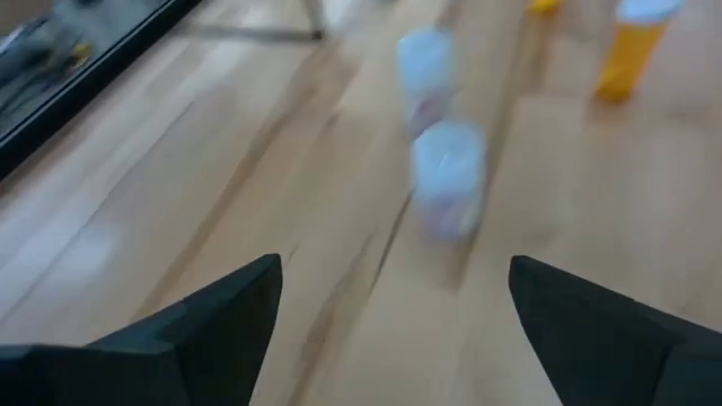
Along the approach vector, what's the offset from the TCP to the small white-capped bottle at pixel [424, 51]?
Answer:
approx. 13.4 centimeters
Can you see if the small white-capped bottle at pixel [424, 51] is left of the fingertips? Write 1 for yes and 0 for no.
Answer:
0
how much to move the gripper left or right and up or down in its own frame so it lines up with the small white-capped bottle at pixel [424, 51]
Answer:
2.5 centimeters to the right, 6.8 centimeters up
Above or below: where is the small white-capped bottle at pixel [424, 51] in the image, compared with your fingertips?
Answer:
above
